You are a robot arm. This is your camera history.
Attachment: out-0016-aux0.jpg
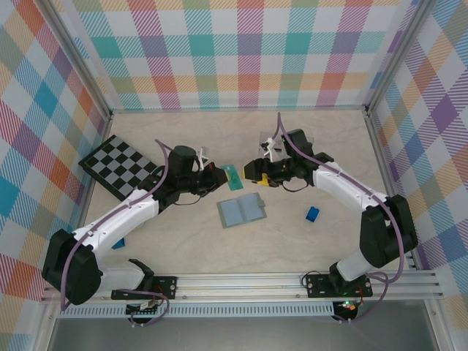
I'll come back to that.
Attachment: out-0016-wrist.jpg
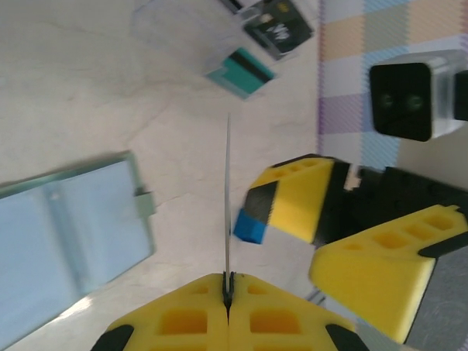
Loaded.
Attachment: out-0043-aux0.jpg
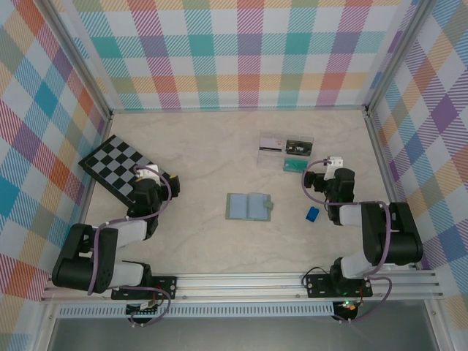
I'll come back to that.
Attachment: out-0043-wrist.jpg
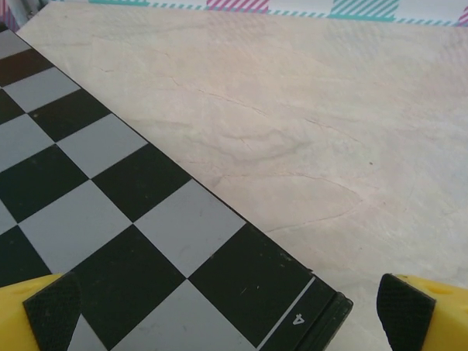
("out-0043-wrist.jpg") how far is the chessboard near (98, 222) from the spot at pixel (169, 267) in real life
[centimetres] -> 4.4
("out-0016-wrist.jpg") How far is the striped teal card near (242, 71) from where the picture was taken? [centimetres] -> 36.9
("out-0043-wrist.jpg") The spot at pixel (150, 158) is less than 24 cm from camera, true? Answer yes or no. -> Yes.
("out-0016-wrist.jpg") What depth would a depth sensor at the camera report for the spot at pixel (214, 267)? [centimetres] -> 38.8
